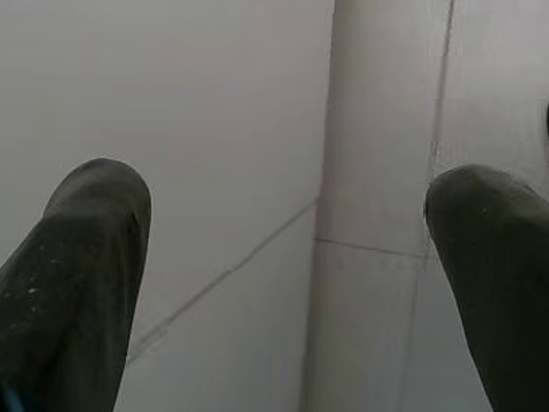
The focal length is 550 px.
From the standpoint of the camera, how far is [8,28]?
207 mm

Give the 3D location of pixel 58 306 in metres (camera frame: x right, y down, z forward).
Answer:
(-0.024, 0.011, 0.061)

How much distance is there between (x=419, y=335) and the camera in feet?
2.304

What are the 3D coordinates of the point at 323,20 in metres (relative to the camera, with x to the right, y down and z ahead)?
(0.053, -0.202, 0.581)

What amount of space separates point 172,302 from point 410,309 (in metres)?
0.396

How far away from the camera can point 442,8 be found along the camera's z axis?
1.951 ft

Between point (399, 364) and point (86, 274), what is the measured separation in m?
0.707

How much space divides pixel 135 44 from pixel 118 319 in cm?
23.6

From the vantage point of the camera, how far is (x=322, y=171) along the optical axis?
2.277 feet

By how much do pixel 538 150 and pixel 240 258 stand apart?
355 millimetres

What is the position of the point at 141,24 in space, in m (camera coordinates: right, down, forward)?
(-0.072, -0.098, 0.284)

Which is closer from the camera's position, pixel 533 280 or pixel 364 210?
pixel 533 280

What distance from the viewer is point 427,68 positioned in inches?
24.29

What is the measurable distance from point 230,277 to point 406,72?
322mm

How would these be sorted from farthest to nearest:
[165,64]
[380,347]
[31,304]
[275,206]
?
[380,347] > [275,206] > [165,64] > [31,304]

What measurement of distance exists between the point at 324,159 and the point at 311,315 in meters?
0.215

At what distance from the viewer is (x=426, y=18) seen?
0.603m

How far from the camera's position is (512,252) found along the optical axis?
2.99 inches

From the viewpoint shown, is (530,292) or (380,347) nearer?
(530,292)

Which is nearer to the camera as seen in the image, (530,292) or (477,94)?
(530,292)

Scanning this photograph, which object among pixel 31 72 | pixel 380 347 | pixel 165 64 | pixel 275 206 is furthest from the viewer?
pixel 380 347

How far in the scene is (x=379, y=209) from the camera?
2.226 ft

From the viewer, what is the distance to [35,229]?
0.072 m
